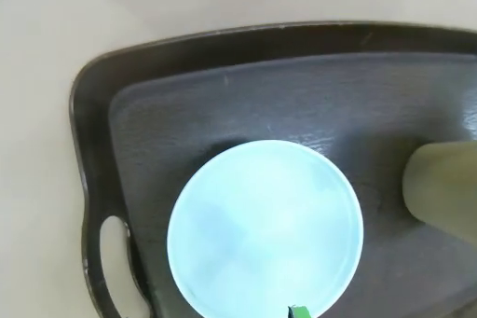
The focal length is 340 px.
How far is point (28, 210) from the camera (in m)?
0.214
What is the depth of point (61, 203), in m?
0.218
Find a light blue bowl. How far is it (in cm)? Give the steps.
Position in the image: (265, 234)
Edge pixels: (173, 278), (355, 195)
Size in the image = √((355 - 173)² + (278 - 195)²) = 200 px
Real size ≈ 11.4 cm
Depth = focal length × real size / size in the image = 340 × 11.4 / 200 = 19.4 cm
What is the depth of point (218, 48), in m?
0.201
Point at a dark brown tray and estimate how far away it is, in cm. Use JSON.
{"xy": [260, 88], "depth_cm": 22.4}
